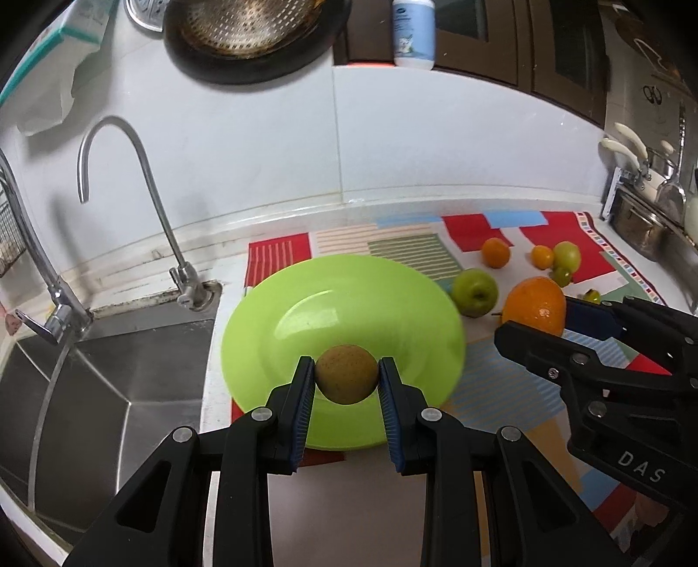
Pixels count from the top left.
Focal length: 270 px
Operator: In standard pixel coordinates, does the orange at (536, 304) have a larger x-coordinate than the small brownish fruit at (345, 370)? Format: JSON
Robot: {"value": "yes"}
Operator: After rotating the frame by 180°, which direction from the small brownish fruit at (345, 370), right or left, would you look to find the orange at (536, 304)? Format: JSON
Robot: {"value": "left"}
